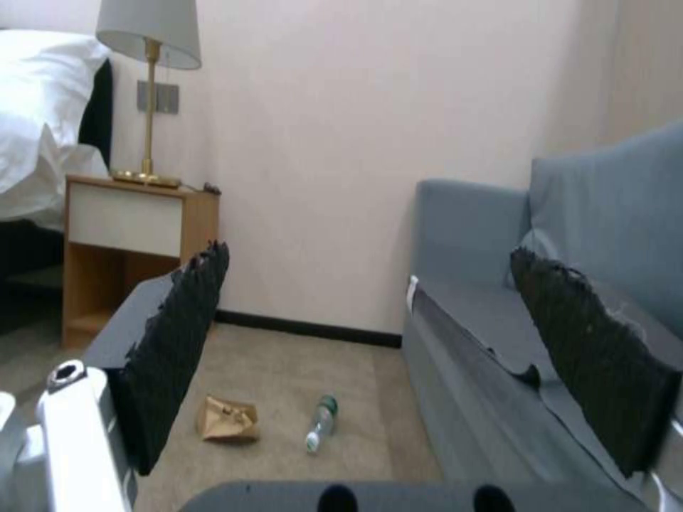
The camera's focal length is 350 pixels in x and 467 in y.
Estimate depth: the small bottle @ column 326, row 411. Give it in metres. Roughly 0.923 metres.
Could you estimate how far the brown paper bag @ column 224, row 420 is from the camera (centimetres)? It's 85.0 centimetres away.
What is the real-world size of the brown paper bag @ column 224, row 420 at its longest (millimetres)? Approximately 157 millimetres.
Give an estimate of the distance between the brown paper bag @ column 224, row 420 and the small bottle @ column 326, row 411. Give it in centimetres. Around 25.9 centimetres, point to point.
